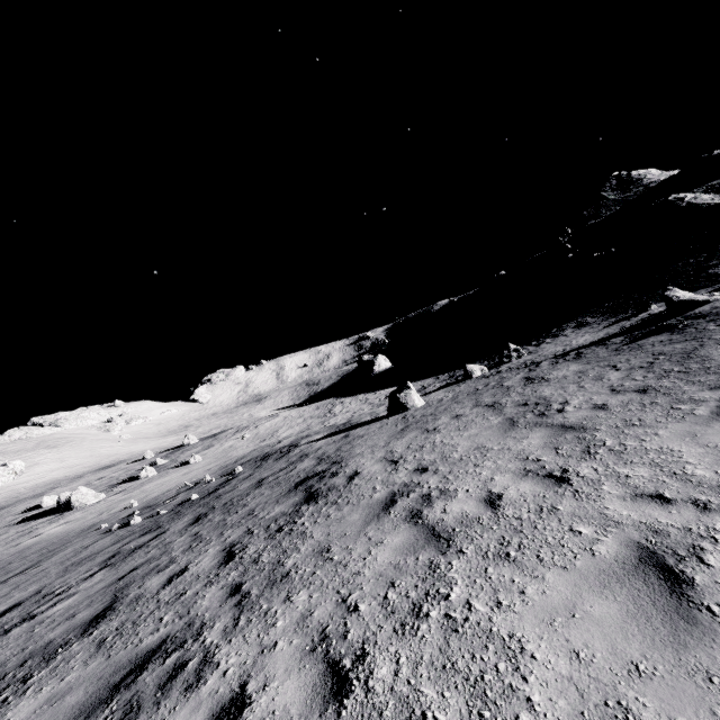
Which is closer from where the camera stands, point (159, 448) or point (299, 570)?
point (299, 570)

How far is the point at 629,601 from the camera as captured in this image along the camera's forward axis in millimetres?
3100

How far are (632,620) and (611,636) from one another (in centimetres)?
25

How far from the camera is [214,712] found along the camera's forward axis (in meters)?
3.33

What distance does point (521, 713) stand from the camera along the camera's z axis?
2504 millimetres

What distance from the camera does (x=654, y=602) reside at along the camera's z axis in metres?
3.02

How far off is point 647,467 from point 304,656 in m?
5.05

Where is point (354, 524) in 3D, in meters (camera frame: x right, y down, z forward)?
(-0.09, 2.84, 6.20)

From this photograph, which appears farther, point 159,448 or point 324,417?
point 159,448

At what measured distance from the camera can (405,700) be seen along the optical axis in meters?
2.85

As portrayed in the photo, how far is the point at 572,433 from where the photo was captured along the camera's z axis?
7.04 meters

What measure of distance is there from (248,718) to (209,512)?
26.9 ft

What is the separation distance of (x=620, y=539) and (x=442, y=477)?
3.39 m

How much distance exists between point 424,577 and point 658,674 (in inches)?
87.5

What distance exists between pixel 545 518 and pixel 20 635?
30.0 feet

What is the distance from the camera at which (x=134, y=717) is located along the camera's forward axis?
3.61 metres

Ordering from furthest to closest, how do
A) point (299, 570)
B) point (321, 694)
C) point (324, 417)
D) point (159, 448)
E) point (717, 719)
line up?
point (159, 448), point (324, 417), point (299, 570), point (321, 694), point (717, 719)

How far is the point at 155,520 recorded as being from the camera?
12.1 metres

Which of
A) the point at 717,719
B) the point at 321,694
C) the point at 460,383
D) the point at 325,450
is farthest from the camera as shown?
the point at 460,383

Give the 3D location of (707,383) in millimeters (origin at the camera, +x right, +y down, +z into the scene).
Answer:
(6876, 457, 7133)

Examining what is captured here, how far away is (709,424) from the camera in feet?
18.5

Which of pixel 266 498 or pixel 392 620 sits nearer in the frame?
pixel 392 620

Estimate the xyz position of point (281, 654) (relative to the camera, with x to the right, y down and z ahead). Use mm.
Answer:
(-820, 3084, 3773)
